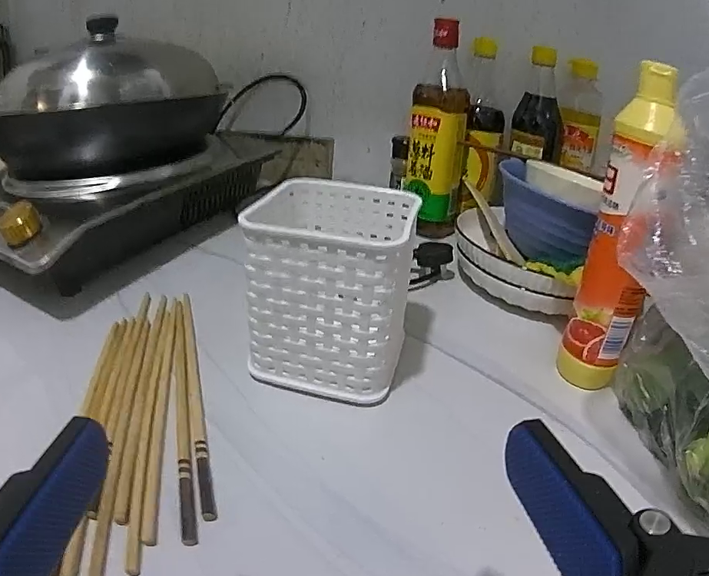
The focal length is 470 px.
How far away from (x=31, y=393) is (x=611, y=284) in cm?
41.5

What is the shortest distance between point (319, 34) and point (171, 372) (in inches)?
21.27

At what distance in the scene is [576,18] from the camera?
0.492 m

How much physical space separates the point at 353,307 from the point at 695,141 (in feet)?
0.736

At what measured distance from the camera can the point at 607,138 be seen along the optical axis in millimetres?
544

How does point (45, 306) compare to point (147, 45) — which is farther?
point (147, 45)

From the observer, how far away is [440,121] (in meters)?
0.499

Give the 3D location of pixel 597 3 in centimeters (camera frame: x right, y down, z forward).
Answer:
(32.6, -36.1, 47.0)

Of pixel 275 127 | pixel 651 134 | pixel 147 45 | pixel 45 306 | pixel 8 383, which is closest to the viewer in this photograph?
pixel 651 134

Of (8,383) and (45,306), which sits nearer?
(8,383)

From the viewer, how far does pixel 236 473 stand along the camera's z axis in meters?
0.246

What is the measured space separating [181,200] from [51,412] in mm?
284

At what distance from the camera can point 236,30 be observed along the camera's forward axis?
660 mm

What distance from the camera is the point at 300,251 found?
0.262 meters

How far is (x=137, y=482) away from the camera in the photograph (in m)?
0.224

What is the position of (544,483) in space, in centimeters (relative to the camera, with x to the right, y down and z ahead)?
(4.2, 4.2, 8.9)

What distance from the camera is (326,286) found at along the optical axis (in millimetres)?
270

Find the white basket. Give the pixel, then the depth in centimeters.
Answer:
(328, 297), 27.3 centimeters
